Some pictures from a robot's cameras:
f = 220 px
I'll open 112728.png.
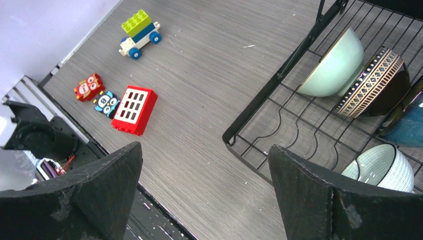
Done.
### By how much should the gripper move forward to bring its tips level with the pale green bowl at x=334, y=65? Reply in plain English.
To be level with the pale green bowl at x=334, y=65, the gripper must still advance 6.8 inches.

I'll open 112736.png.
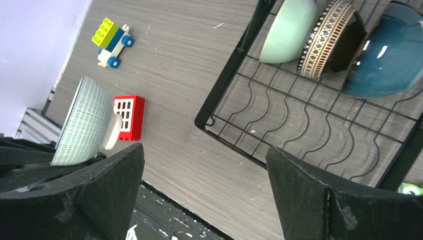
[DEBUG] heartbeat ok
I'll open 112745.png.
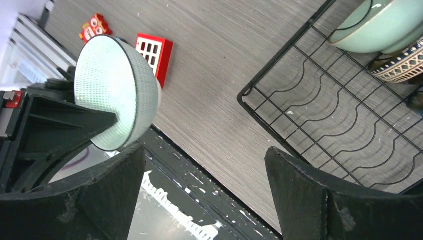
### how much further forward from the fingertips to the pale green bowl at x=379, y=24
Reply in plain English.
The forward distance from the fingertips along the gripper's axis to the pale green bowl at x=379, y=24 is 5.8 inches.

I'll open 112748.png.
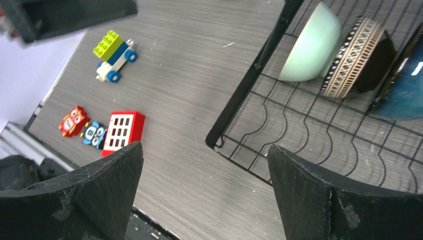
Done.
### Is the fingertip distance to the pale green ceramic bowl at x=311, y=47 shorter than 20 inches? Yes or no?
Yes

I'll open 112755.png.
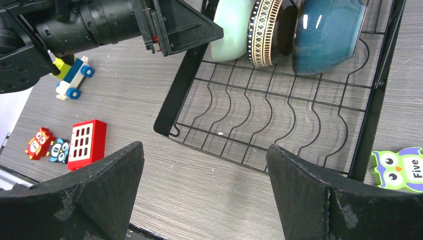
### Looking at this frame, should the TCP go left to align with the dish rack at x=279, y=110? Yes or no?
No

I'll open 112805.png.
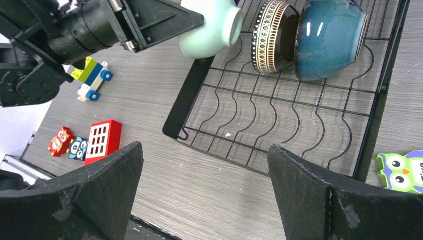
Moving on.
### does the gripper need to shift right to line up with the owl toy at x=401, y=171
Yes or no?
Yes

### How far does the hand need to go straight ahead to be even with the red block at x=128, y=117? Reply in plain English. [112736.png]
Depth-wise, along the approach, the red block at x=128, y=117 lies in front of the fingers by 9.1 inches.

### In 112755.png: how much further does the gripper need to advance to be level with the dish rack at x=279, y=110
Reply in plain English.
The approach-axis offset between the TCP and the dish rack at x=279, y=110 is 6.1 inches.

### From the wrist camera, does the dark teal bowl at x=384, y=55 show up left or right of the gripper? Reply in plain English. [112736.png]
To center on the dark teal bowl at x=384, y=55, the arm must translate right.

